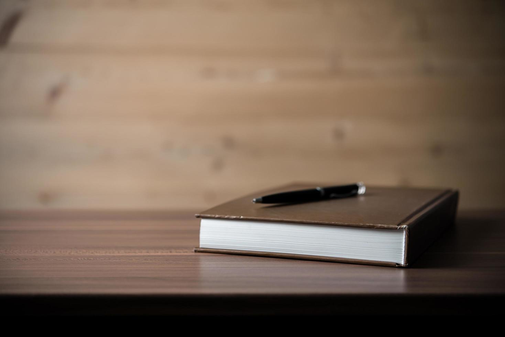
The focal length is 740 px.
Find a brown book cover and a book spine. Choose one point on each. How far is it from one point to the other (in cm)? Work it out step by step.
Brown book cover: at (351, 213), depth ~ 53.3 cm
Book spine: at (428, 226), depth ~ 54.2 cm
Gap across the image ~ 5.9 cm
Depth gap = 54.2 - 53.3 = 0.9 cm
Distance = sqrt(gap across the image**2 + depth gap**2) = sqrt(5.9**2 + 0.9**2) = 6.0 cm
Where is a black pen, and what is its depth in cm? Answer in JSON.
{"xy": [313, 194], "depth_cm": 59.9}
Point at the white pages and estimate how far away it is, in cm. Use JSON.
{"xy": [304, 239], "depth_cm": 51.4}
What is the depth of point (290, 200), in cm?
57.3
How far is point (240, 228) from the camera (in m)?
0.527
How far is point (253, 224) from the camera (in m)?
0.523
